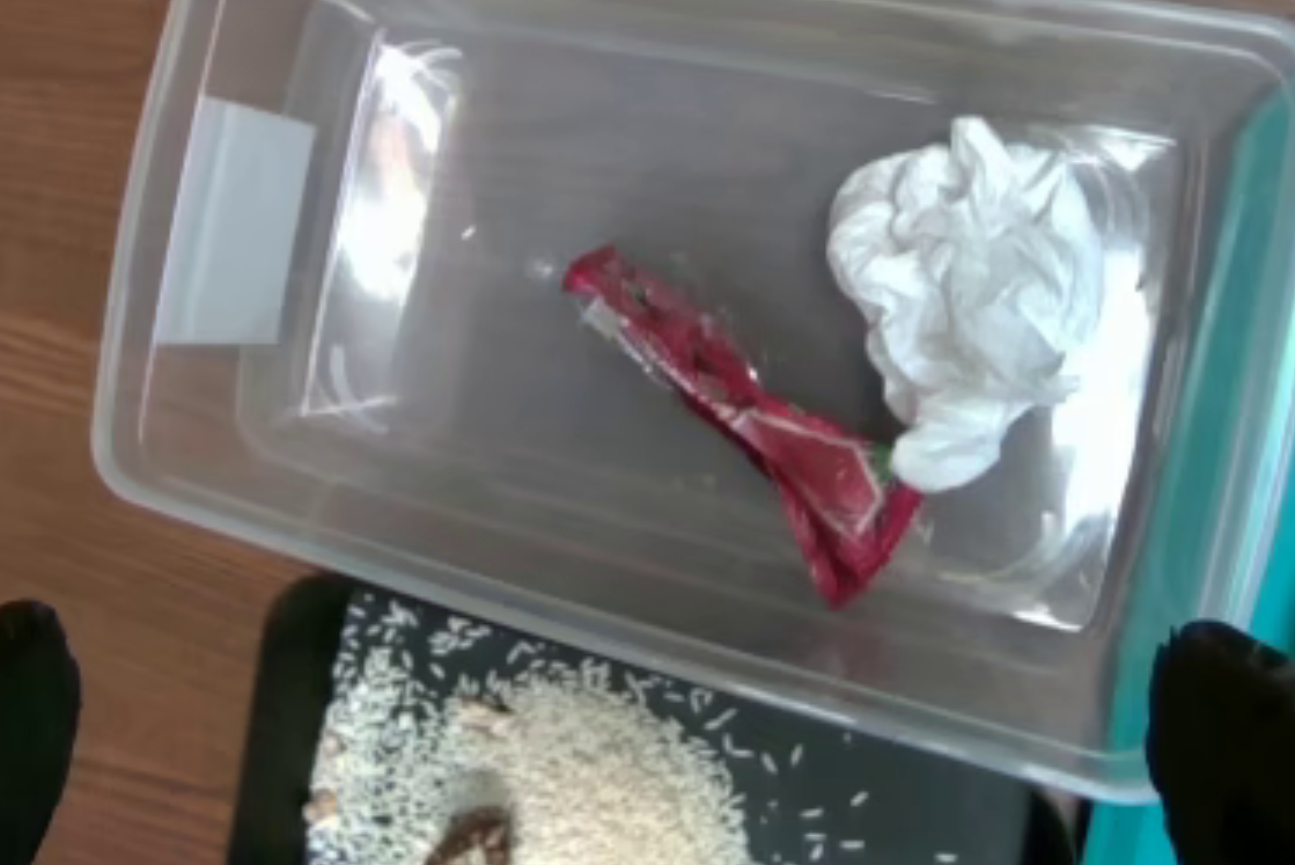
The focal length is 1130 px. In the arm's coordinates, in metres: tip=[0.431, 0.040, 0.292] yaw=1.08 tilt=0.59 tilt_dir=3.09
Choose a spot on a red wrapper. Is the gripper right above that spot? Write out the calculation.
Red wrapper: pixel (848, 508)
Spot straight below the gripper: (849, 436)
Error right in the picture ≈ 0.000 m
Error up in the picture ≈ -0.023 m
Picture right, in the arm's axes = (cos(yaw), sin(yaw)) = (cos(1.08), sin(1.08)) = (0.471, 0.882)
Picture up, in the arm's axes = (-sin(yaw), cos(yaw)) = (-0.882, 0.471)
Move = error right × picture right + error up × picture up = 0.000 × (0.471, 0.882) + (-0.023) × (-0.882, 0.471) = (0.020, -0.011) m
Goal = tip + move = (0.431, 0.040) + (0.020, -0.011) = (0.451, 0.029) m
Distance to move = √(0.020² + (-0.011)²) = 0.023 m
Lined up (within 0.02 m)? 0.023 ≥ 0.02, so no
